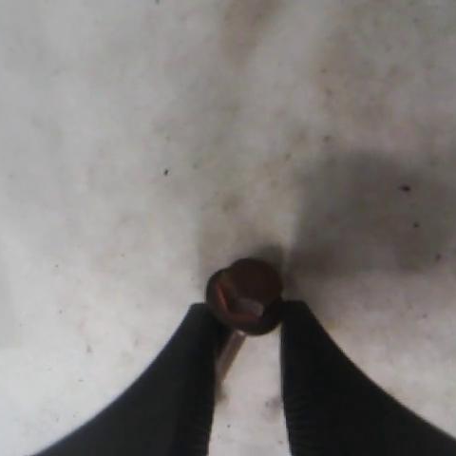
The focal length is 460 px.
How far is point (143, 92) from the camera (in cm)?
11.2
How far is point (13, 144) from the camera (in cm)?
13.2
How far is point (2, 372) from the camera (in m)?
0.195
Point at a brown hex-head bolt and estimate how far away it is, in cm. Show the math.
Location: (242, 292)
Opposite edges: (206, 294), (280, 298)
Size in pixels = sqrt((280 - 206)**2 + (298 - 294)**2) = 74 px
Real size ~ 1.8 cm
Distance = focal length * real size / size in pixels = 460 * 1.8 / 74 = 11.2 cm
